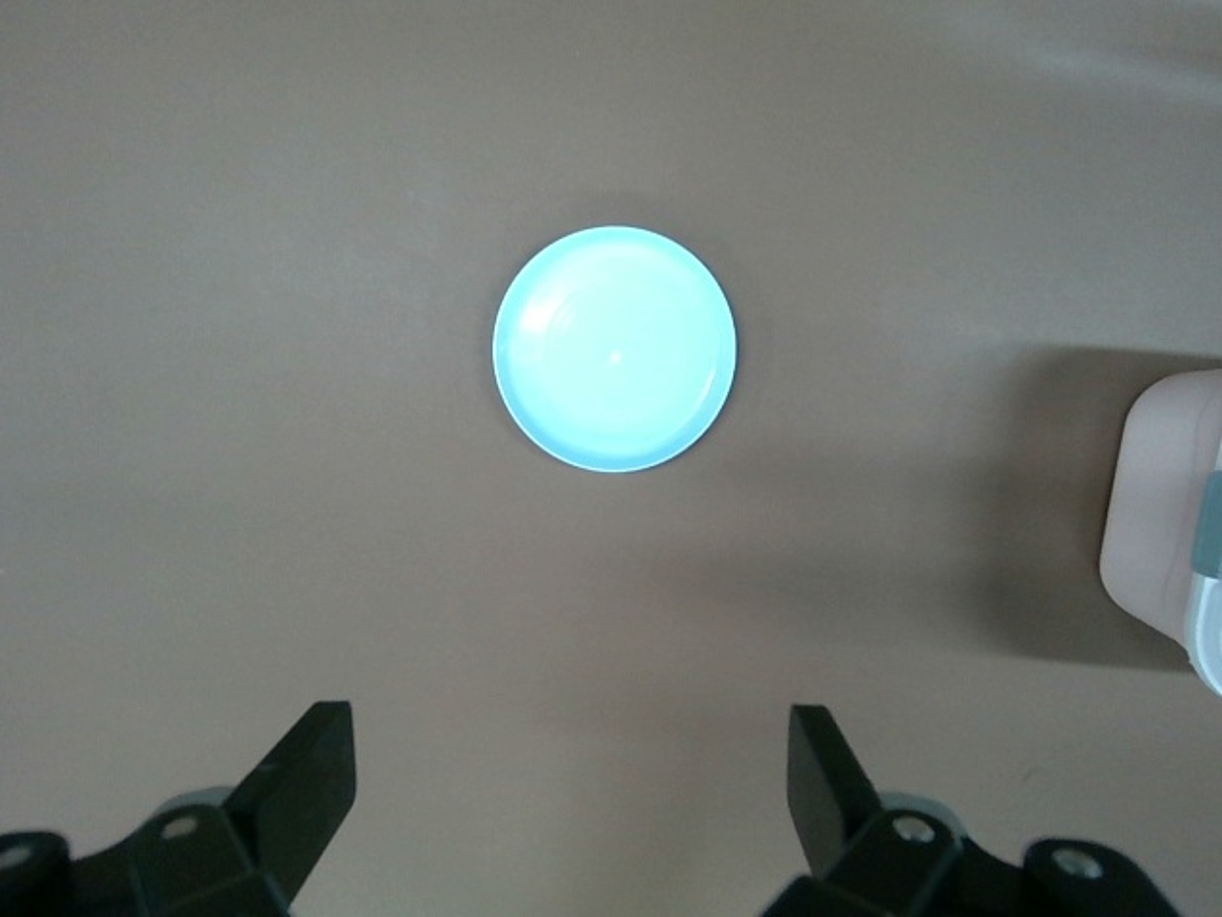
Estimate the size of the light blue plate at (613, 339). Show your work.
True span ≈ 18.5 cm
Opposite edges: (614, 228), (614, 470)
Span in pixels = 470 − 228 = 242 px
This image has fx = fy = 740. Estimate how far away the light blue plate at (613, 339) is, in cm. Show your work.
Distance = focal length × true span / span in pixels = 740 × 18.5 / 242 = 56.6 cm
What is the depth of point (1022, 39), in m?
0.550
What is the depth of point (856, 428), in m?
0.591
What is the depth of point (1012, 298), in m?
0.575
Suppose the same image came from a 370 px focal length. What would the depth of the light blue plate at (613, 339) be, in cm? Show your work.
Distance = focal length × true span / span in pixels = 370 × 18.5 / 242 = 28.3 cm
